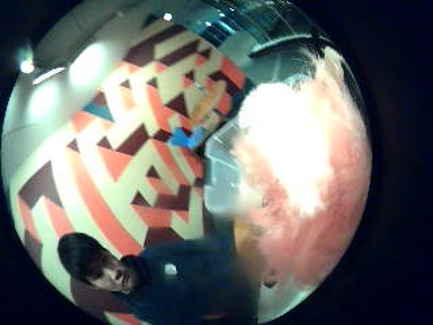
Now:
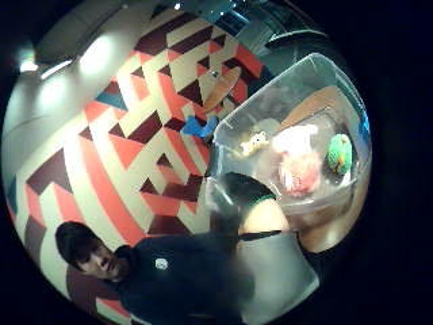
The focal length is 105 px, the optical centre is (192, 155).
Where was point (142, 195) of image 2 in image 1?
[133, 207]
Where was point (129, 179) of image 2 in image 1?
[119, 191]
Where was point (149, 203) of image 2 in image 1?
[141, 215]
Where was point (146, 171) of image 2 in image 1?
[136, 183]
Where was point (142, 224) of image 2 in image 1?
[135, 235]
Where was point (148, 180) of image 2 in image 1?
[138, 192]
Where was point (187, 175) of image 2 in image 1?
[176, 186]
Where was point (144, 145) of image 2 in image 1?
[132, 157]
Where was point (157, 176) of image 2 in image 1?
[147, 188]
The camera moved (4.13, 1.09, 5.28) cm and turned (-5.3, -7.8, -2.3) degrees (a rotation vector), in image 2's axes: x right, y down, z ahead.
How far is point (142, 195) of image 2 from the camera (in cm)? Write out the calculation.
Match in image 1: (133, 207)
Lens distortion: too large to triangulate
Depth ≈ 120.5 cm
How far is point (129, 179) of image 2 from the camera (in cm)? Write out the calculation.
Match in image 1: (119, 191)
Lens distortion: too large to triangulate
Depth ≈ 122.4 cm
